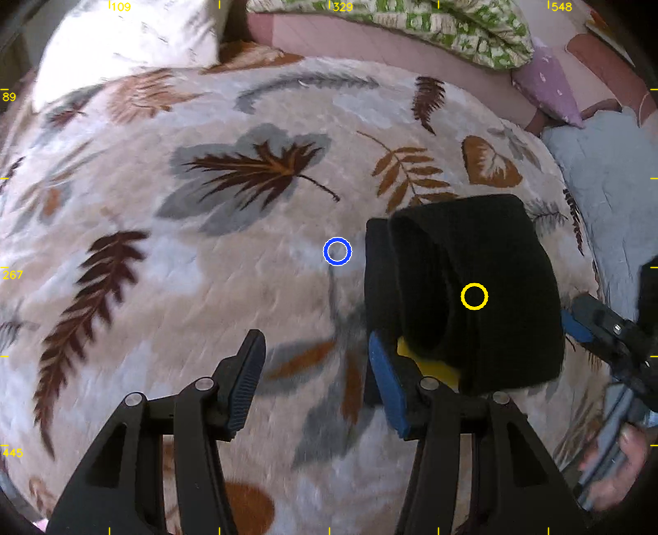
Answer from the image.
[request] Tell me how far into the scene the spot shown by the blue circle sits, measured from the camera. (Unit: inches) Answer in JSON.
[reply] {"estimate_in": 7.3}
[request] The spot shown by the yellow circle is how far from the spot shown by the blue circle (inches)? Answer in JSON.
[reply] {"estimate_in": 4.0}
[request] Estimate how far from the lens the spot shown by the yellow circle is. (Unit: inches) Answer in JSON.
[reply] {"estimate_in": 4.7}
